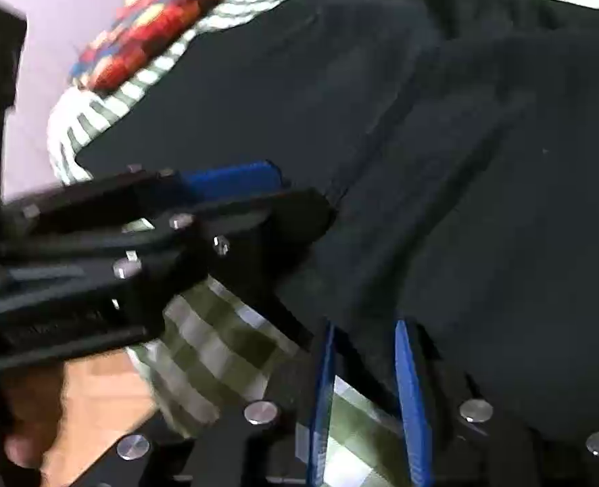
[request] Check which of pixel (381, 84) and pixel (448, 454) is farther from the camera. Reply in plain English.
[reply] Between pixel (381, 84) and pixel (448, 454), the object deeper in the scene is pixel (381, 84).
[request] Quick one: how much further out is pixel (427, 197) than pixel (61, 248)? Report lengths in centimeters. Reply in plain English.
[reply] How much farther pixel (427, 197) is than pixel (61, 248) from the camera: 3 cm.
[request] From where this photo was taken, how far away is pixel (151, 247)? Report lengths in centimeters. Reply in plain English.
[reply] The picture puts pixel (151, 247) at a depth of 10 cm.
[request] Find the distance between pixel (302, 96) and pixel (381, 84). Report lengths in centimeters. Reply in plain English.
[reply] Taking depth into account, pixel (302, 96) and pixel (381, 84) are 5 cm apart.
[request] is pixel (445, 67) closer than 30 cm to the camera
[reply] yes
